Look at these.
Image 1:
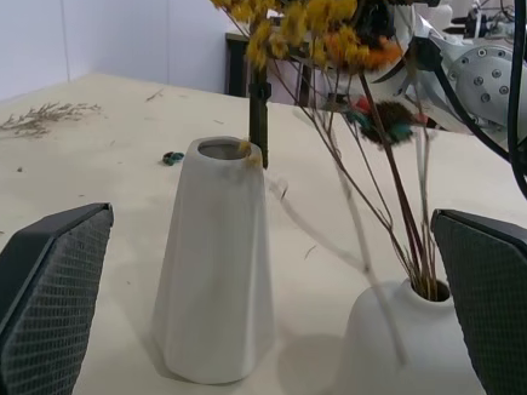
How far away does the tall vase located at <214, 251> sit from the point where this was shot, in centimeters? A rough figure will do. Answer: Roughly 25 cm.
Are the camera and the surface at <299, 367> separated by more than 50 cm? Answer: No
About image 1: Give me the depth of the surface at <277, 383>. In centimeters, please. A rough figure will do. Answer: Maybe 30 cm.
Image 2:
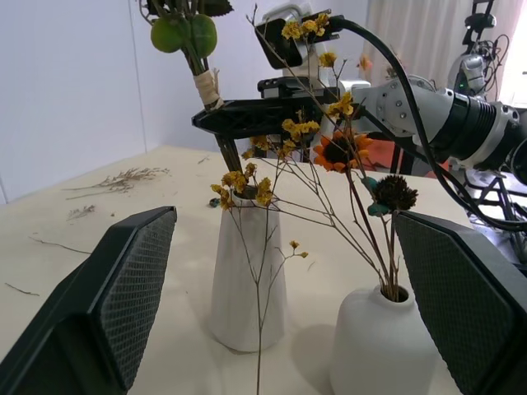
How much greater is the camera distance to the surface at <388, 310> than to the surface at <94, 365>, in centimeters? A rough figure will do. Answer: 16 cm.
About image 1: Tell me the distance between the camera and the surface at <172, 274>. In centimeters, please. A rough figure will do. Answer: Somewhere near 27 cm.
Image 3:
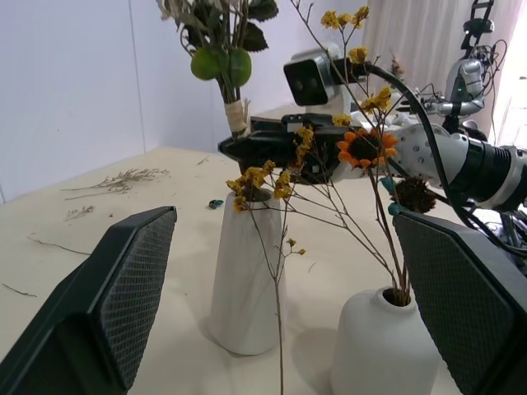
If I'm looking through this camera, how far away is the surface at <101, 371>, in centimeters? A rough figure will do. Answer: Looks like 6 cm.
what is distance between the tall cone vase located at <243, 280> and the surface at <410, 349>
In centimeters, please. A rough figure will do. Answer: approx 13 cm
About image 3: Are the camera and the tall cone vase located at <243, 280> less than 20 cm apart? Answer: No
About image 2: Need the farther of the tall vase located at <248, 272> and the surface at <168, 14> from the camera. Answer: That would be the tall vase located at <248, 272>.
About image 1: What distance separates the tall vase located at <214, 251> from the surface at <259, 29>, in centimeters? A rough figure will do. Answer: Around 11 cm.
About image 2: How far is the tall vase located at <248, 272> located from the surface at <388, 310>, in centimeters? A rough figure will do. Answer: Roughly 11 cm in a straight line.
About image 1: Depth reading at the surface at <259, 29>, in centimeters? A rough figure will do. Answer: About 22 cm from the camera.
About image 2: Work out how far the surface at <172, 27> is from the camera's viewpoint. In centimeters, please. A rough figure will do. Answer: The surface at <172, 27> sits about 21 cm away.
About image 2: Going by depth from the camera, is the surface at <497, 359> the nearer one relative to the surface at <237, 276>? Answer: Yes
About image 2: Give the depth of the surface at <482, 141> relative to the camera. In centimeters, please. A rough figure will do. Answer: Close to 29 cm.
